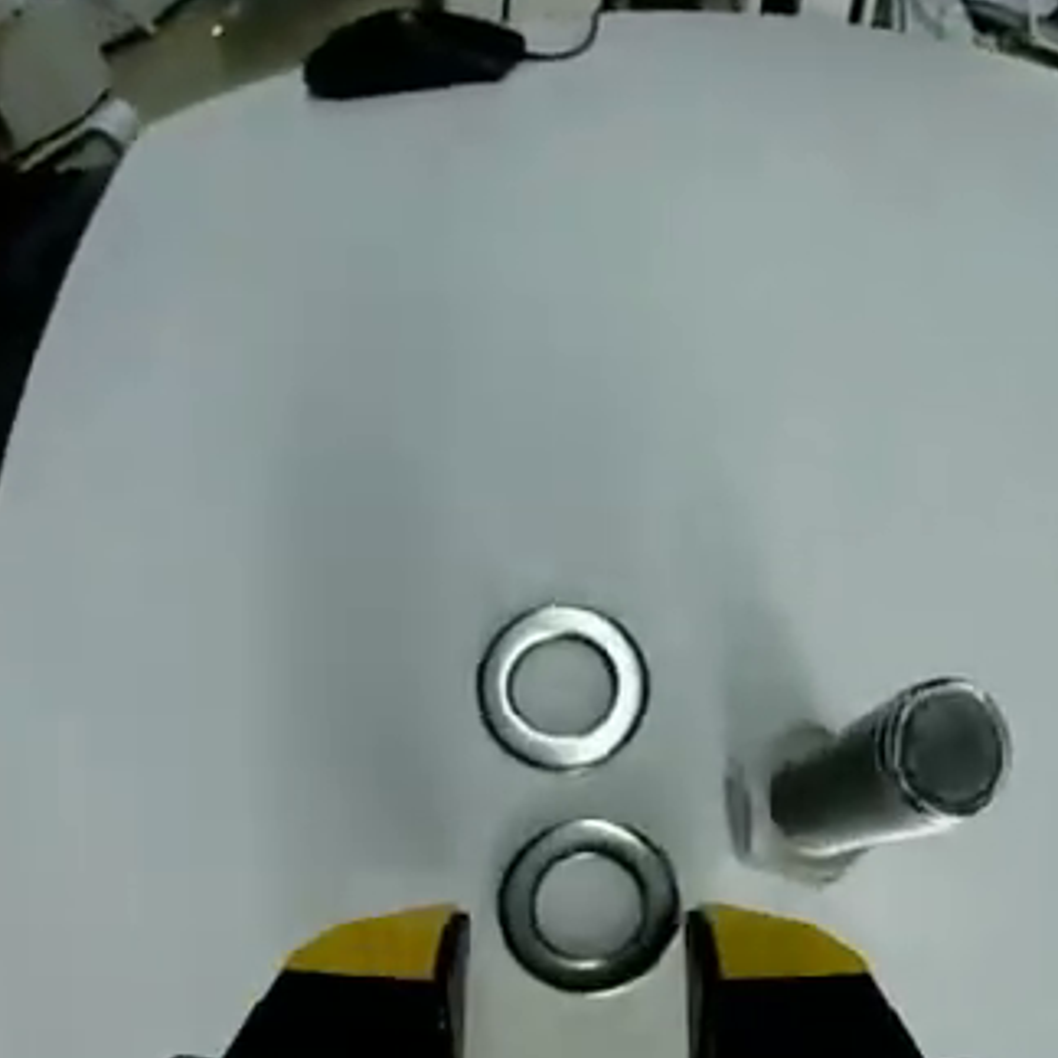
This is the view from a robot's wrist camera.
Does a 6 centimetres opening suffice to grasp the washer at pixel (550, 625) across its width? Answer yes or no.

yes

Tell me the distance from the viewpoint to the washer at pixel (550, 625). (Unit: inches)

6.0 inches

